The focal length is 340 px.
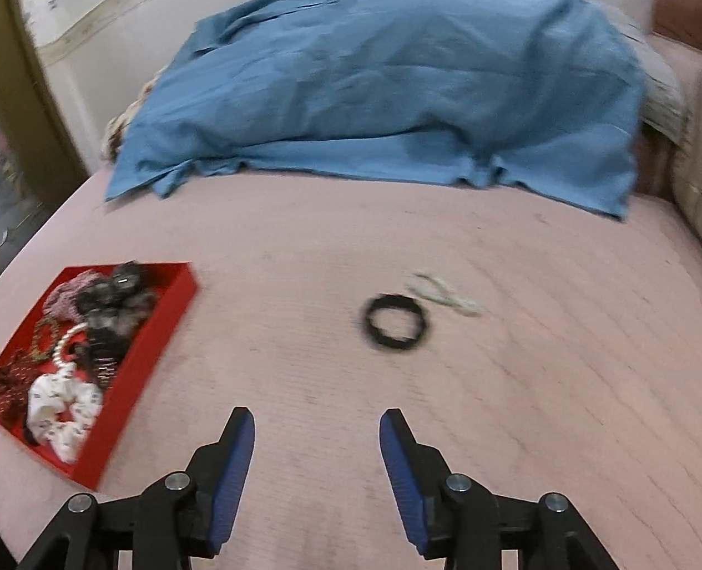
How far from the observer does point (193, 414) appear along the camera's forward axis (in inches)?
9.00

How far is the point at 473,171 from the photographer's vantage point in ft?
1.456

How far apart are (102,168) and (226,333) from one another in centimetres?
81.4

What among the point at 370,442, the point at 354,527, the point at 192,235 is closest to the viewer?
the point at 354,527

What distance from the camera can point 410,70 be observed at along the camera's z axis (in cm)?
41.2

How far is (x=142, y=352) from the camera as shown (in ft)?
0.798

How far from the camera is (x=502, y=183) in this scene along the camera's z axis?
438 mm

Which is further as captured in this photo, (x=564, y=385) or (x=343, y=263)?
(x=343, y=263)

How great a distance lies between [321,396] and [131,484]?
0.163 metres

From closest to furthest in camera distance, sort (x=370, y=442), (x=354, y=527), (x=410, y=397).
(x=354, y=527) < (x=370, y=442) < (x=410, y=397)

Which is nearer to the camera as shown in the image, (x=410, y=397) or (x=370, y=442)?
(x=370, y=442)

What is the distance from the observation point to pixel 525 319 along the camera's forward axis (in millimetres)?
270

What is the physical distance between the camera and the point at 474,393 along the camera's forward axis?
0.227 m

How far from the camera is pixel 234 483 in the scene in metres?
0.076

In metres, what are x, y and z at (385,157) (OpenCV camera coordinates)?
(0.055, -0.191, 0.483)

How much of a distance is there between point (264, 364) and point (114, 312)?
0.539ft

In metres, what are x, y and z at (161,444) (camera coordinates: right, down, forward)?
(-0.143, 0.118, 0.208)

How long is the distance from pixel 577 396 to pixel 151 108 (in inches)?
33.48

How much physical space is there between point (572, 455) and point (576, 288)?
0.565 feet

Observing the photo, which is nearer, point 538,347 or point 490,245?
point 538,347

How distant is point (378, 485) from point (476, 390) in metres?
0.099

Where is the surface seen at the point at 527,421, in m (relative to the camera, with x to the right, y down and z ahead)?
(0.128, 0.091, 0.205)

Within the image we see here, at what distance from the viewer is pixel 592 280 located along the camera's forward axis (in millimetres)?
292
